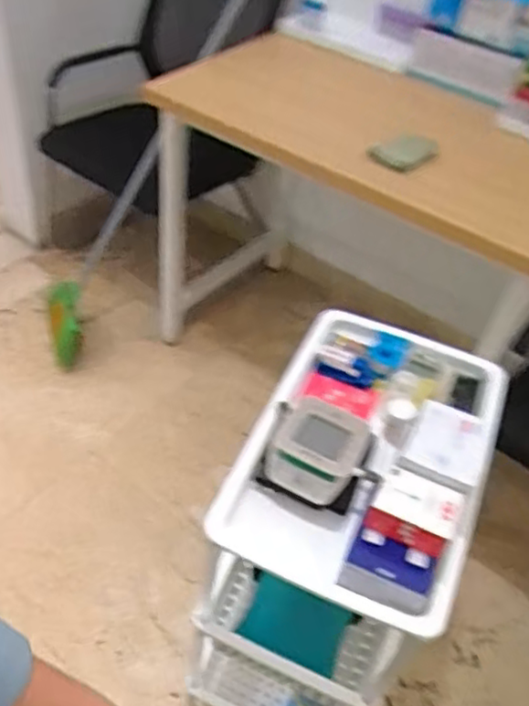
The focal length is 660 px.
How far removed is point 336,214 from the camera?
74.49 inches

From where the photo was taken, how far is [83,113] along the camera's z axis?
181.6 centimetres

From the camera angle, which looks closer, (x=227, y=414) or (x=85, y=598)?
(x=85, y=598)

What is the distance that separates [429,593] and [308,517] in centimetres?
15.6

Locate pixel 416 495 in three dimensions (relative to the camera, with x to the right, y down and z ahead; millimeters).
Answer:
(160, 153, 713)

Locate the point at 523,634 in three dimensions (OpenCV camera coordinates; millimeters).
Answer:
(517, 566, 1337)

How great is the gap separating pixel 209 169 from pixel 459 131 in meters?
0.56

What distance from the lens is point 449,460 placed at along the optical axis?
2.386 ft

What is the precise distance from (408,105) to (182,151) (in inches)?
18.87

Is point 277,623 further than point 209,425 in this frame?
No

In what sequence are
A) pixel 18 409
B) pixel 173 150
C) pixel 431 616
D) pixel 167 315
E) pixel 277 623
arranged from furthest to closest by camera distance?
1. pixel 167 315
2. pixel 18 409
3. pixel 173 150
4. pixel 277 623
5. pixel 431 616

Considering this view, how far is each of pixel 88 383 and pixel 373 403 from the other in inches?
38.69

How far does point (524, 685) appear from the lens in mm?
1272

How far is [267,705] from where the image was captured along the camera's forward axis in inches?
44.30

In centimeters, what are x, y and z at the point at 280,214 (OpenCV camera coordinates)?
(3.8, -37.7, 187.9)

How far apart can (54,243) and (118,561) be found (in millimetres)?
1136

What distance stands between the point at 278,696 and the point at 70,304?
3.632ft

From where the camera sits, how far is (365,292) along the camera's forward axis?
2113mm

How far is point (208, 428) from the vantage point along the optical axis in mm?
1621

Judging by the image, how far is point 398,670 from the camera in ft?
4.13

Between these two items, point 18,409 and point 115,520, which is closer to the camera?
point 115,520

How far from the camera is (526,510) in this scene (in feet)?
5.00

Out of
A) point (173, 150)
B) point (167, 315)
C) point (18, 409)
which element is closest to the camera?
point (173, 150)
